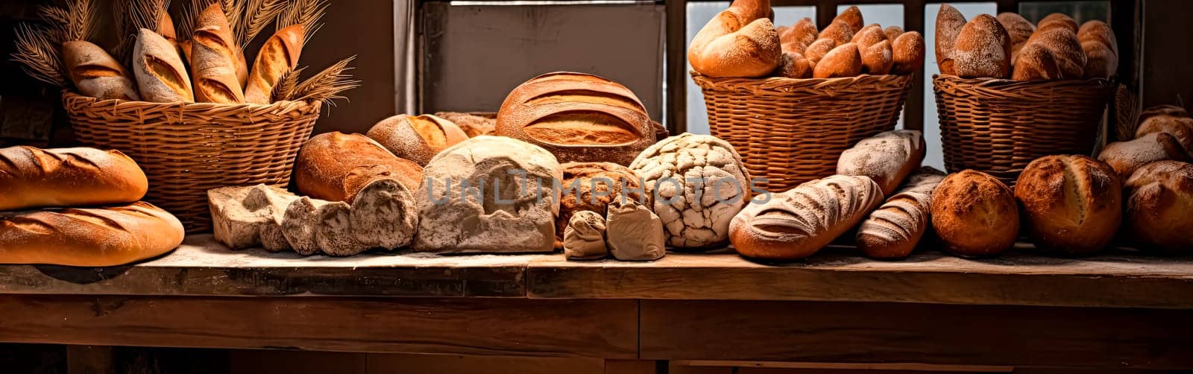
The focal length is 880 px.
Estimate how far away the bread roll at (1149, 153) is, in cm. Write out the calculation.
Endpoints: (1099, 160), (1174, 137)
True size ≈ 18.3 cm
Size in the image = √((1174 − 1099)² + (160 − 137)²) = 78 px
Distance from the camera = focal length × true size ÷ size in the image = 880 × 18.3 ÷ 78 = 206.5 cm
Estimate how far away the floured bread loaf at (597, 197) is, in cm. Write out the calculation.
Endpoints: (559, 203), (645, 203)
True size ≈ 19.8 cm
Size in the image = 645 − 559 = 86 px
Distance from the camera = focal length × true size ÷ size in the image = 880 × 19.8 ÷ 86 = 202.6 cm
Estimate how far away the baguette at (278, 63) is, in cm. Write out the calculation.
Endpoints: (295, 24), (257, 103)
True size ≈ 22.4 cm
Size in the image = √((295 − 257)² + (103 − 24)²) = 88 px
Distance from the camera = focal length × true size ÷ size in the image = 880 × 22.4 ÷ 88 = 224.0 cm
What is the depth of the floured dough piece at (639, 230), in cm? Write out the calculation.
Endpoints: (631, 199), (631, 261)
True size ≈ 13.0 cm
Size in the image = 261 − 199 = 62 px
Distance from the camera = focal length × true size ÷ size in the image = 880 × 13.0 ÷ 62 = 184.5 cm
